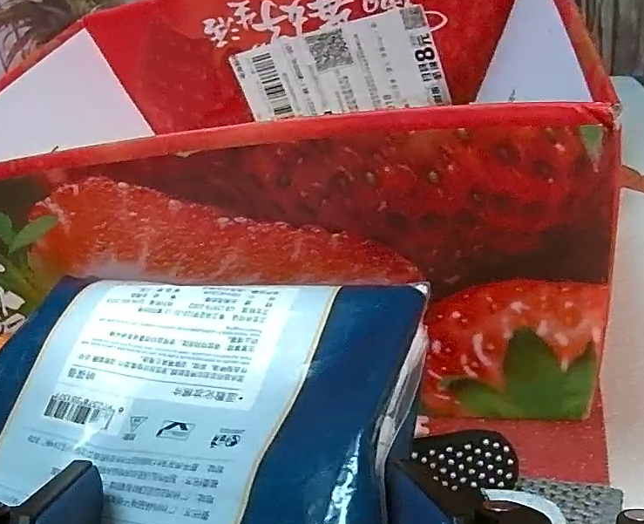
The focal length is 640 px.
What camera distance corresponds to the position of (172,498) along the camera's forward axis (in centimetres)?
13.4

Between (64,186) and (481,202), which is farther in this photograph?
(64,186)

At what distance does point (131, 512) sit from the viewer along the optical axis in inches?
5.26

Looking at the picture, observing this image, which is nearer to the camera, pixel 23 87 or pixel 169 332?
pixel 169 332

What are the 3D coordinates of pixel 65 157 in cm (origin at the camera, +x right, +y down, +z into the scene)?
(-8.4, -3.6, 20.4)

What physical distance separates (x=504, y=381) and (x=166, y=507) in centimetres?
13.5

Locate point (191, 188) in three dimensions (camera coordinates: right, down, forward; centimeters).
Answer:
(-4.0, -2.3, 19.9)

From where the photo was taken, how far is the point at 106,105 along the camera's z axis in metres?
0.415

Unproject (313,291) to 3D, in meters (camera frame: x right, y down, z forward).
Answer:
(-0.002, 0.008, 0.175)

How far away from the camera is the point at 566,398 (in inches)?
8.74

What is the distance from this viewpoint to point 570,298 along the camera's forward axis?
194mm

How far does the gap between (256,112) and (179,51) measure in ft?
0.216

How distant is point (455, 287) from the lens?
201 millimetres

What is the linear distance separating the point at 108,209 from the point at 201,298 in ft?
0.197

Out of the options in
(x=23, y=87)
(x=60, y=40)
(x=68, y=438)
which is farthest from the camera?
(x=60, y=40)

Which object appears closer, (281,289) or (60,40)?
(281,289)

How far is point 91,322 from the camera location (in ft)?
0.584

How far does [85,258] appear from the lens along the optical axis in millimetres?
230

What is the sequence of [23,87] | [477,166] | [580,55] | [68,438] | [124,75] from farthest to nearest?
[124,75], [23,87], [580,55], [477,166], [68,438]

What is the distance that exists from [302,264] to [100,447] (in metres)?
0.089

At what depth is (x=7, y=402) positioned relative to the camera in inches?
6.47

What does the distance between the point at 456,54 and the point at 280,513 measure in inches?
12.33

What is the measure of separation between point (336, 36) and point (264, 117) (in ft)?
0.256
